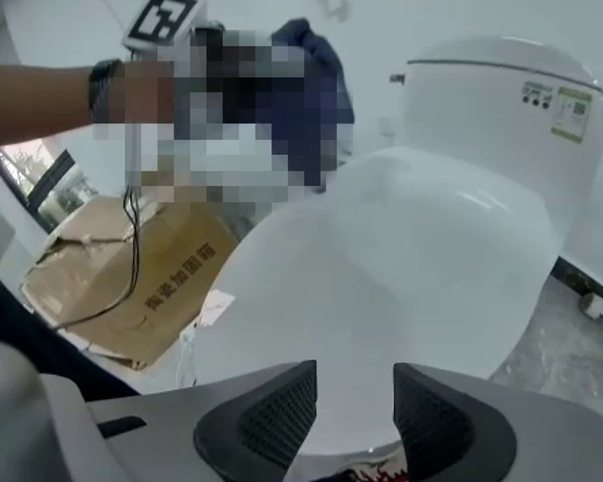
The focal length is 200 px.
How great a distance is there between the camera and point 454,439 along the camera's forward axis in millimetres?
38

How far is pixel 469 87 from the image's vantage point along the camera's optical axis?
232 mm

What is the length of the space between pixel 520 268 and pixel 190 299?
3.210ft

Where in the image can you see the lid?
[394, 279]

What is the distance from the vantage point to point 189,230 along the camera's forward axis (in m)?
0.738

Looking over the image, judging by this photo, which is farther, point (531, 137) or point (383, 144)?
point (383, 144)

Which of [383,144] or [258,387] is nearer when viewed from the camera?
[258,387]

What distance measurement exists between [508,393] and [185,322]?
1.010 m

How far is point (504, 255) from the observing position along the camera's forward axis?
141mm

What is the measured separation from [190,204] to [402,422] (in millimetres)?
807

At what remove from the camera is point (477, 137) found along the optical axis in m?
0.257

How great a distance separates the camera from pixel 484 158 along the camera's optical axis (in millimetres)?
259

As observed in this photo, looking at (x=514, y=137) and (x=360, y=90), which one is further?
(x=360, y=90)

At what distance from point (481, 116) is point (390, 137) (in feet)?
2.109

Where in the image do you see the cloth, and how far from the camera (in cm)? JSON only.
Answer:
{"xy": [317, 76], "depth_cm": 19.6}

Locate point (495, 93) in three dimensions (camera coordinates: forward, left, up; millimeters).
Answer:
(198, -280, 252)

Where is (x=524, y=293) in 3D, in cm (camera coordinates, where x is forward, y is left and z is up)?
(10.8, -19.2, -4.3)

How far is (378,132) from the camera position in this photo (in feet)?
2.839

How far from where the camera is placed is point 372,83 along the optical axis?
722 millimetres
